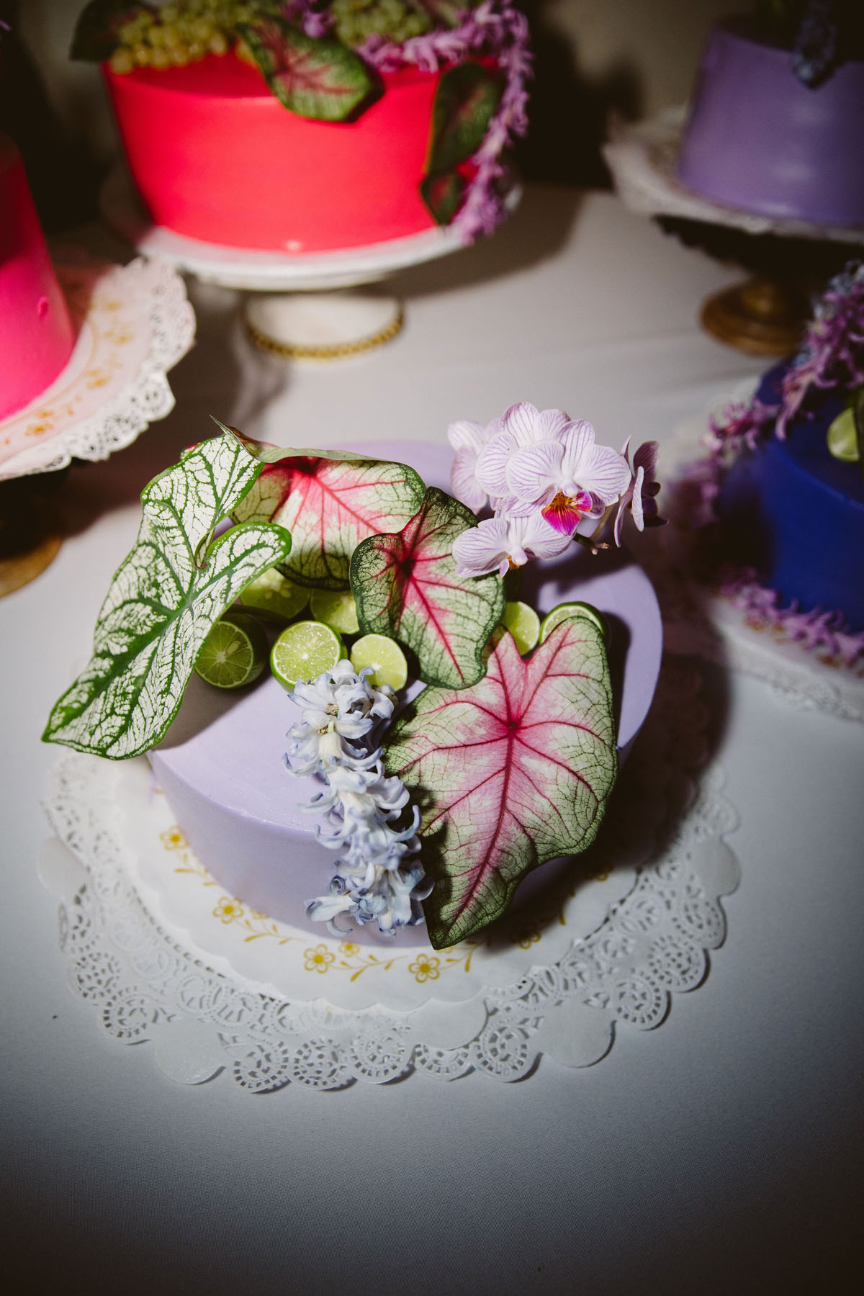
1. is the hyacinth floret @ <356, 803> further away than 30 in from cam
No
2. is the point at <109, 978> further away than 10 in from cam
Yes
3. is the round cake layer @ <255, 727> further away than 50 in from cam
No
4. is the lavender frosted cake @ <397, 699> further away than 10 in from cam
Yes
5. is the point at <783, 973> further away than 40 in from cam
No
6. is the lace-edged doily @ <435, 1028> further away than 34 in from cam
No
